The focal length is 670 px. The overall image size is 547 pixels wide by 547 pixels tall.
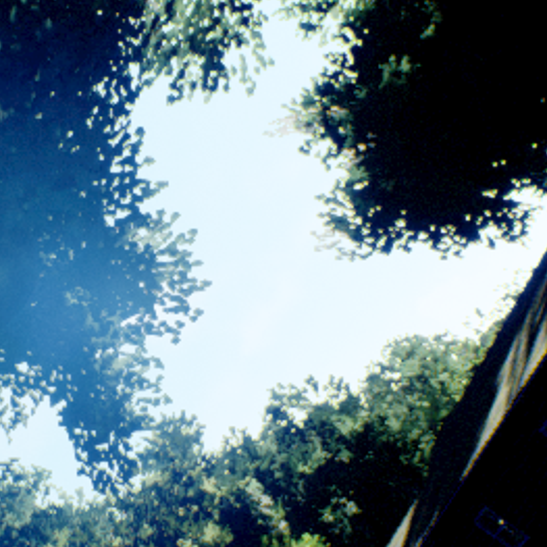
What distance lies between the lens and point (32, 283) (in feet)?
54.4

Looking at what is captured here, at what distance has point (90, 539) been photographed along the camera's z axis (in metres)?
42.7

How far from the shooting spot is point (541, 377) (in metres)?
22.3

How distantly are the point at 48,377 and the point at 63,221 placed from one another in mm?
6515

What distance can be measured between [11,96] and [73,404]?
13.3 metres

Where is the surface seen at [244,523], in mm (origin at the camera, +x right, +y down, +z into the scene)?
(-2174, 16445, 43730)

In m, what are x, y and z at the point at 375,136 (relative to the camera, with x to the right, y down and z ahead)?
(4.55, -6.69, 35.23)

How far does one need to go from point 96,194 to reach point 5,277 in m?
6.35

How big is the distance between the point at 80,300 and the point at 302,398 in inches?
1413

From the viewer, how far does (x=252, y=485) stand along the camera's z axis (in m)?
44.1

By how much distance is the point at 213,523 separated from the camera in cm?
4057

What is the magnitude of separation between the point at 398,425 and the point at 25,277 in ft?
137

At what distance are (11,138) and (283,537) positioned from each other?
1381 inches

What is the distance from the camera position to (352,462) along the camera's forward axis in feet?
173

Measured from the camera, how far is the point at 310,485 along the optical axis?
50.9m

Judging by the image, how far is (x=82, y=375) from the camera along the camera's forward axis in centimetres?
2519

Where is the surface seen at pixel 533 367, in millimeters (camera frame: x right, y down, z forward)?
(6977, 2705, 20868)

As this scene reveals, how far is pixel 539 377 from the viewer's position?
22.3m
